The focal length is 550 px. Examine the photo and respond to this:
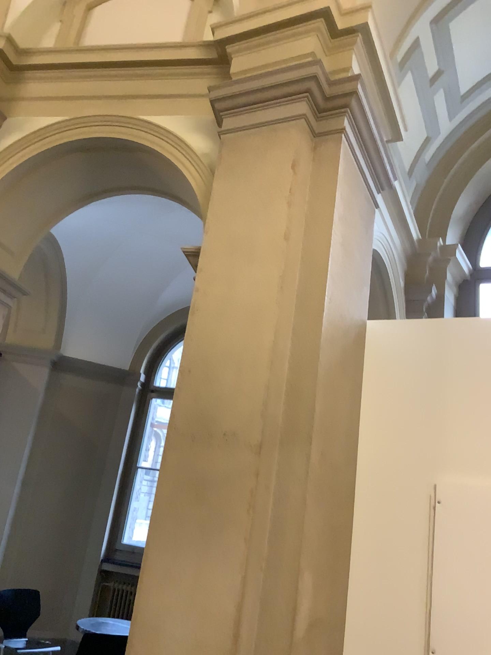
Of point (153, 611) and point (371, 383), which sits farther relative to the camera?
point (371, 383)

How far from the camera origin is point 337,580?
302 centimetres

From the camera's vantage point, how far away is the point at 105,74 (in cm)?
393

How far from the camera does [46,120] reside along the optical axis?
396 centimetres

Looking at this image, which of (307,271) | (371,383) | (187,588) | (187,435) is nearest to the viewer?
(187,588)

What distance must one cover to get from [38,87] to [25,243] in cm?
116

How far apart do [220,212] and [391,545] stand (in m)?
2.17

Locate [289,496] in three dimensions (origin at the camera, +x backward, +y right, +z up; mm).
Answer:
(-2604, 201, -810)

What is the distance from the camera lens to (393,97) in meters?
3.82

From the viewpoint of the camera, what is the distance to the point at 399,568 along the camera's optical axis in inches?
123

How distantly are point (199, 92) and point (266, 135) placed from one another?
2.84ft

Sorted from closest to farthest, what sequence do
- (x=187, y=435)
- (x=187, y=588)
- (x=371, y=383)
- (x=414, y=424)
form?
(x=187, y=588) < (x=187, y=435) < (x=414, y=424) < (x=371, y=383)

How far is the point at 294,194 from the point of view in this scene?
2.99 meters

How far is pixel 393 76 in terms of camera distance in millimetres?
3834

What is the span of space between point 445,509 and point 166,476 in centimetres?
159

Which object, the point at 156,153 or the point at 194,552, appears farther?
the point at 156,153

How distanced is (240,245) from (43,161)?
1.84m

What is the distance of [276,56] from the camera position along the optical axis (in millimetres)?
3441

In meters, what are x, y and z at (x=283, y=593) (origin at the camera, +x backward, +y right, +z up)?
(-2.44, 0.17, -1.19)

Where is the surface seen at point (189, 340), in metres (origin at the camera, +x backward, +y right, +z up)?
(-2.95, -0.31, -0.08)

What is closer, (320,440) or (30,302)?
(320,440)

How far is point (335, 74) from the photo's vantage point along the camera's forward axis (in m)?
3.34

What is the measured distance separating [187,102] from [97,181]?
97 centimetres
